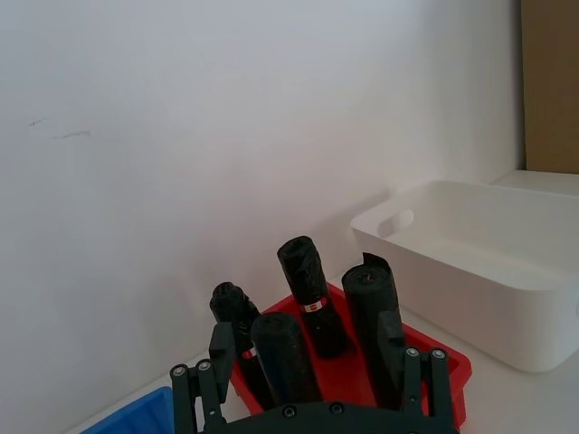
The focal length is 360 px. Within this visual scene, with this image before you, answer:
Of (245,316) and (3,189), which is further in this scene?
(3,189)

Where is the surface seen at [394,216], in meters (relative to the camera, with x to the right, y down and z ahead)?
(0.173, 0.008, 0.595)

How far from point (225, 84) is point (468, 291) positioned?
39.6 cm

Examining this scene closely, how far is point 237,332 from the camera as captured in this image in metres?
0.362

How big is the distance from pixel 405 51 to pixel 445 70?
4.27 inches

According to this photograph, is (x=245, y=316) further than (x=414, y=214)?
No

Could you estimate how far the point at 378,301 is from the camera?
0.299 m

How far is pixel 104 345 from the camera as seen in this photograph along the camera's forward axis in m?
0.472

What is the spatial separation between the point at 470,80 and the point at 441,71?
0.089m

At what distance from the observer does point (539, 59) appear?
72.4 cm

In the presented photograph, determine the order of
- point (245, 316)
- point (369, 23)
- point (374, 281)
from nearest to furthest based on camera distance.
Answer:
point (374, 281), point (245, 316), point (369, 23)

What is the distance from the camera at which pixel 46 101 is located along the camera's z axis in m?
0.399

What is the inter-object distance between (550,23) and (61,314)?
0.967m

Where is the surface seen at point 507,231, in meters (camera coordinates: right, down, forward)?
(0.316, 0.028, 0.518)

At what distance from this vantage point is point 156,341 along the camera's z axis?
506 millimetres

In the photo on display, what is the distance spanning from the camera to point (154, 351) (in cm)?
50.6

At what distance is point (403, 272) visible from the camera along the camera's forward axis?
462 millimetres

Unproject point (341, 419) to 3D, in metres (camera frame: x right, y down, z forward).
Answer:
(0.019, 0.078, 0.133)

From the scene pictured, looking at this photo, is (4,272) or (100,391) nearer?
(4,272)

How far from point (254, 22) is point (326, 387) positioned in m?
0.486

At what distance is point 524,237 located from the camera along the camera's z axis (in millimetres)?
498

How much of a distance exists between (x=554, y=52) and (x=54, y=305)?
0.957 metres

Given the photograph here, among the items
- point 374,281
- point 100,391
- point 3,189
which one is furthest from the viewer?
point 100,391
